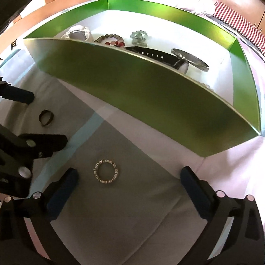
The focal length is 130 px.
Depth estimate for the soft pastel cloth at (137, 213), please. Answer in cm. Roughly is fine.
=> 9
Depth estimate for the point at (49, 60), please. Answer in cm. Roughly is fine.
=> 11
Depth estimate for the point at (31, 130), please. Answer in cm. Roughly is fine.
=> 12
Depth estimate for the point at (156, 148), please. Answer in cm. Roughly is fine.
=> 11
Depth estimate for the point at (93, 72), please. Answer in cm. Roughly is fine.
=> 9
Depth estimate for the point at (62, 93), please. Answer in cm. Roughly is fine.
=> 13
